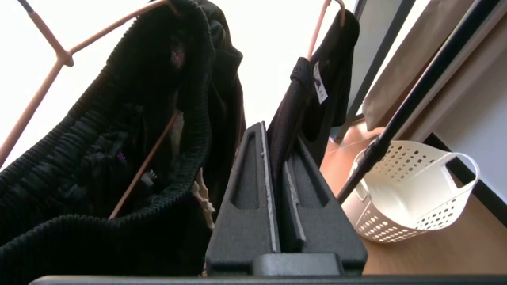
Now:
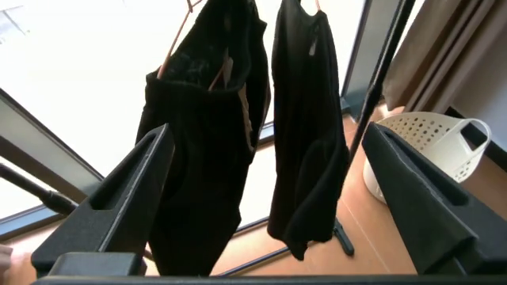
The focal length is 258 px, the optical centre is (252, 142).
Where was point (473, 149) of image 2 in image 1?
[459, 186]
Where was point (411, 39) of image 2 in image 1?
[398, 60]
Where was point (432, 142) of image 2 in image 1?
[413, 172]
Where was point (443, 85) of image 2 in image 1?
[427, 110]
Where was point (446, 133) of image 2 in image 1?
[429, 164]
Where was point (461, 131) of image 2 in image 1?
[446, 164]
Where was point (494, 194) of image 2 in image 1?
[472, 228]
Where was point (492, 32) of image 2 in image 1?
[485, 62]
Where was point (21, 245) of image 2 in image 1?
out of view
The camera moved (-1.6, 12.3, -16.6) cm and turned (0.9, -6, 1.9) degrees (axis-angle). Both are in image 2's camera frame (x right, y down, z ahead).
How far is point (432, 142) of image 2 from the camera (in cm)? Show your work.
In image 1: (413, 172)
Lens distortion: small
With the camera's turn undone = (413, 172) rotated by (-0.9, 6, -1.9) degrees = (455, 172)
Shift in y = 172 - 142 = 30 px
Pixels from centre = 172 - 142 = 30 px
Depth = (focal length × move down - pixels from centre × move ahead) / shift = (258 × 12.3 - 30 × (-16.6)) / 30 = (3173.4 - (-498)) / 30 = 3671.4 / 30 = 122.4 cm
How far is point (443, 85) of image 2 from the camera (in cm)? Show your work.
In image 1: (427, 110)
Lens distortion: small
With the camera's turn undone = (427, 110) rotated by (-0.9, 6, -1.9) degrees = (468, 105)
Shift in x = 468 - 443 = 25 px
Pixels from centre = 468 - 252 = 216 px
Depth = (focal length × move right - pixels from centre × move ahead) / shift = (258 × (-1.6) - 216 × (-16.6)) / 25 = (-412.8 - (-3585.6)) / 25 = 3172.8 / 25 = 126.9 cm
